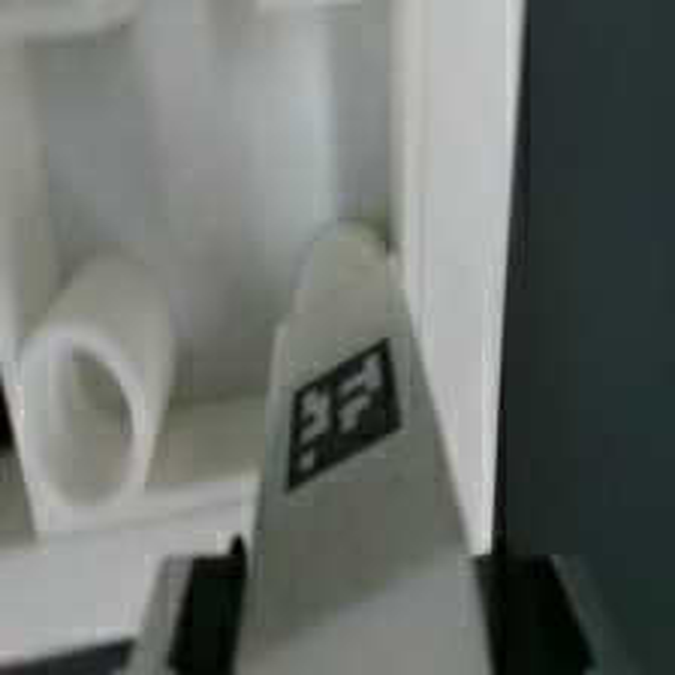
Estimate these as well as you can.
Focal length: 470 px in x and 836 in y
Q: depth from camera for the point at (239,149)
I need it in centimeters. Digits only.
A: 13.3
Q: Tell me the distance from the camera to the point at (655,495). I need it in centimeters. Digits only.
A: 17.2
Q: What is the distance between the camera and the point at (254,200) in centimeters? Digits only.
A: 13.7
